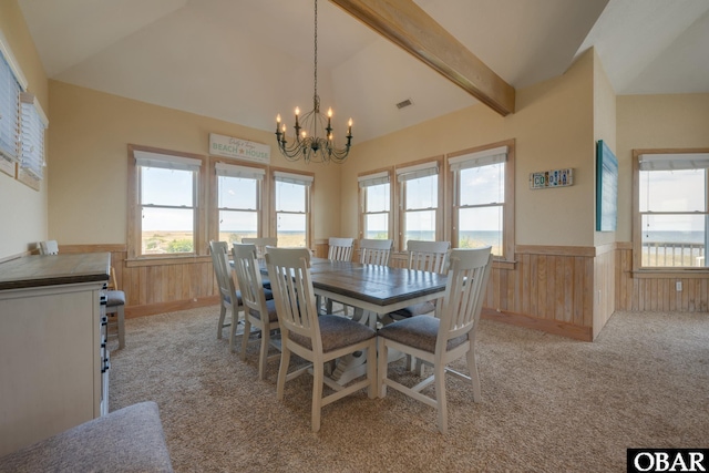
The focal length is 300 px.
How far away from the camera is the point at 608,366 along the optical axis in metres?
2.46

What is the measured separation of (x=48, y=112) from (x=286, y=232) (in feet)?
10.6

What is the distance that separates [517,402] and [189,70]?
4939 millimetres

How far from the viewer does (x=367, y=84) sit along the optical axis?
457 cm

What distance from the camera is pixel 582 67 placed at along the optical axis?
3.05m

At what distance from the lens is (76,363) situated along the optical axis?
1347mm

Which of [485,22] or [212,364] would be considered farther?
[485,22]

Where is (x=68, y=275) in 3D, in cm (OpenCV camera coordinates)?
(-127, 17, 132)

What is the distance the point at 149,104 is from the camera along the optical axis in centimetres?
393

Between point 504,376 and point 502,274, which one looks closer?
point 504,376

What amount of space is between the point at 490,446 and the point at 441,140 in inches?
149

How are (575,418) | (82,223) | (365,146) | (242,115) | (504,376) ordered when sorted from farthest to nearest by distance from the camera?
(365,146), (242,115), (82,223), (504,376), (575,418)

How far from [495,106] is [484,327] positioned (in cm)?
255

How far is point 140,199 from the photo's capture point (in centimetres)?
396

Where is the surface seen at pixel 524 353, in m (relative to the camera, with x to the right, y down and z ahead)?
(1.55, 1.07, 2.72)

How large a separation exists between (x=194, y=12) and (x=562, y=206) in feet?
15.4

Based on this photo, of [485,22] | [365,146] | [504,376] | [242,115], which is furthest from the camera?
[365,146]

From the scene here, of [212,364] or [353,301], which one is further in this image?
[212,364]

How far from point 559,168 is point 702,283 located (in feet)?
9.27

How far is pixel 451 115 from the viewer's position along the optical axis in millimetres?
4199

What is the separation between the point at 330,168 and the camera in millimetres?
5840

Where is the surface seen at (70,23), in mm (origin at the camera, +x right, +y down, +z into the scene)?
(-2524, -1889, 2654)

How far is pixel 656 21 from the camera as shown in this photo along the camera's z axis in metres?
3.02
